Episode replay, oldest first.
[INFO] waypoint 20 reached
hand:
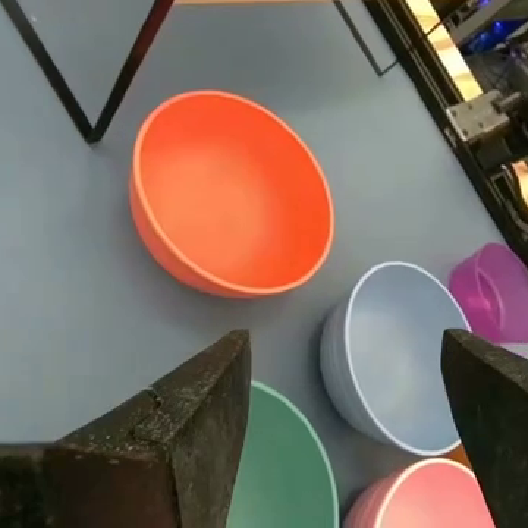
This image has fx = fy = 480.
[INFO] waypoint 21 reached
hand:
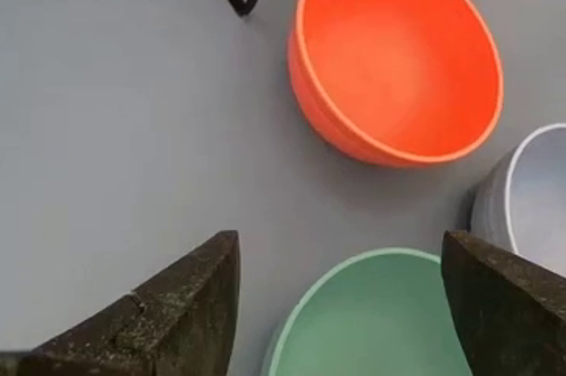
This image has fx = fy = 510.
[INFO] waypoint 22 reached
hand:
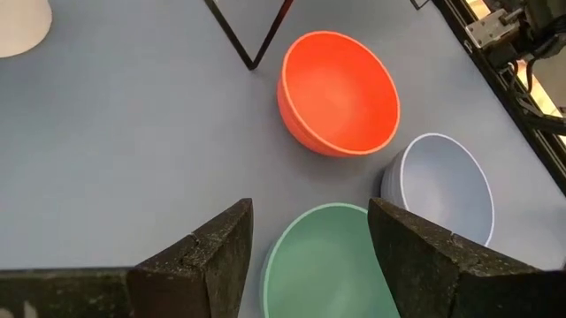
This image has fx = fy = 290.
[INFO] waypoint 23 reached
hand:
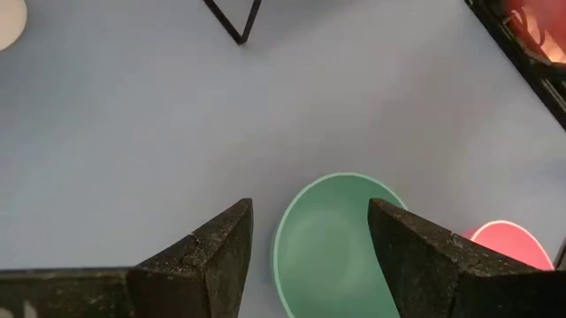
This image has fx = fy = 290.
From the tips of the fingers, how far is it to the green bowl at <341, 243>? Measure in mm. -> Roughly 217mm.
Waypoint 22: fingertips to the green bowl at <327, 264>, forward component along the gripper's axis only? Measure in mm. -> 155mm along the approach axis.
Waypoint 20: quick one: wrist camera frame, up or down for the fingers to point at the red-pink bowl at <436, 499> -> Down in the wrist-cam view.
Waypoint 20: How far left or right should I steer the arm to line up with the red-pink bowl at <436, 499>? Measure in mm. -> Around 92mm to the right.
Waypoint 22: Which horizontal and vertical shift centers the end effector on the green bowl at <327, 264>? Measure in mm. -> Slide 34mm to the right and 154mm down.
